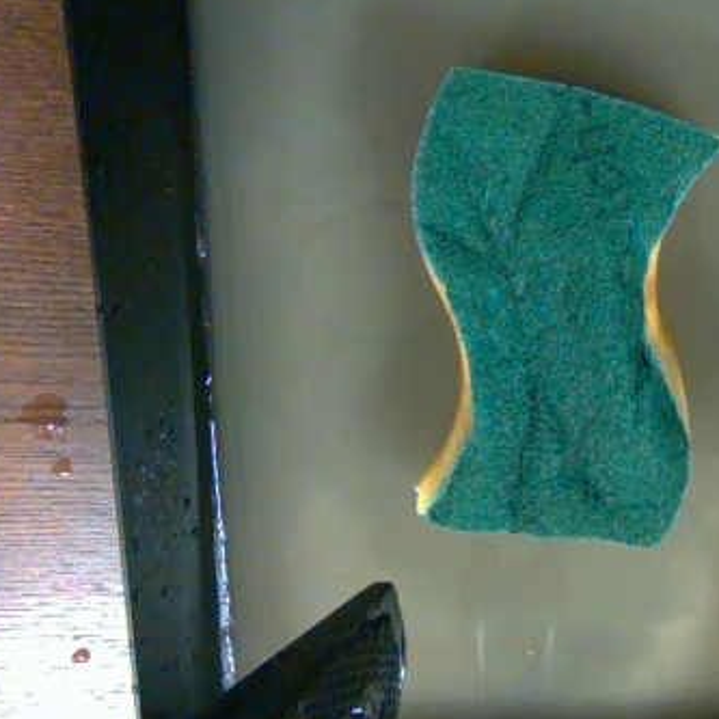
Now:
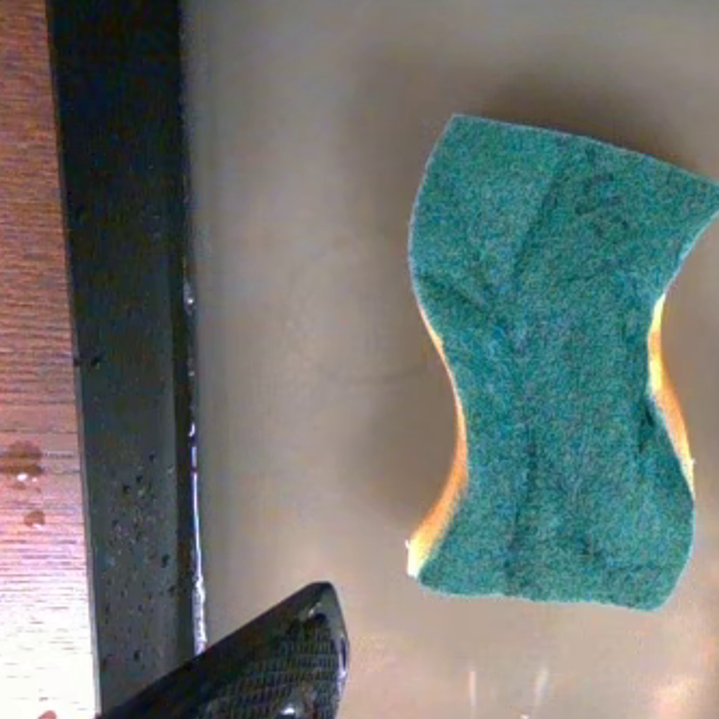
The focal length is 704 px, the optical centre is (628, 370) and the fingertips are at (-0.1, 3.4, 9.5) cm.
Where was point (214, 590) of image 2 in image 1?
[234, 531]
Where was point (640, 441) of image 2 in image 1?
[636, 383]
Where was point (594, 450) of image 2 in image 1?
[593, 392]
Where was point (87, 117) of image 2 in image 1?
[101, 73]
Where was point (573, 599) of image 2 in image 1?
[575, 536]
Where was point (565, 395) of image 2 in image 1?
[565, 340]
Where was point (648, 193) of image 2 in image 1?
[642, 142]
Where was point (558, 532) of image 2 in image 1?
[559, 472]
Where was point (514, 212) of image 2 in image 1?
[513, 162]
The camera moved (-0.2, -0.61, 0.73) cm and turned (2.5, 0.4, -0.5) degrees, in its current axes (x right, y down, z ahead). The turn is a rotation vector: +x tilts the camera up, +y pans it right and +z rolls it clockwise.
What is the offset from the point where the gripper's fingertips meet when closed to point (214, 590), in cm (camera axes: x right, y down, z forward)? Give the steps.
Match in image 1: (234, 531)
Lens distortion: small
With the camera's turn undone = (234, 531) rotated by (-2.5, -0.4, 0.5) degrees = (222, 561)
Shift in y = 561 − 590 = -29 px
Pixels from centre = 561 − 370 = 191 px
Depth = (focal length × move down − pixels from centre × move ahead) ÷ shift = (704 × (-0.61) − 191 × 0.73) ÷ (-29) = (-429.44 − 139.43) ÷ (-29) = -568.87 ÷ (-29) = 19.6 cm
Right of the camera ≈ -11.7 cm
Down from the camera ≈ 6.2 cm
Offset = (right, down, depth) − fingertips = (-11.7, 6.2, 19.6) − (-0.1, 3.4, 9.5) = (-11.6, 2.8, 10.1) cm
Between the fingers? no
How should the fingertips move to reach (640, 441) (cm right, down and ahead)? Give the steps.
Match in image 1: (636, 383)
Lens distortion: small
With the camera's turn undone = (636, 383) rotated by (-2.5, -0.4, 0.5) degrees = (631, 414)
Shift in y = 414 − 441 = -27 px
Pixels from centre = 414 − 370 = 44 px
Depth = (focal length × move down − pixels from centre × move ahead) ÷ shift = (704 × (-0.61) − 44 × 0.73) ÷ (-27) = (-429.44 − 32.12) ÷ (-27) = -461.56 ÷ (-27) = 17.1 cm
Right of the camera = (x − centre x) × depth ÷ focal length = (640 − 628) × 17.1 ÷ 704 = 0.3 cm
Down from the camera = (y − centre y) × depth ÷ focal length = (441 − 370) × 17.1 ÷ 704 = 1.7 cm
Offset = (right, down, depth) − fingertips = (0.3, 1.7, 17.1) − (-0.1, 3.4, 9.5) = (0.4, -1.7, 7.6) cm
Between the fingers? no
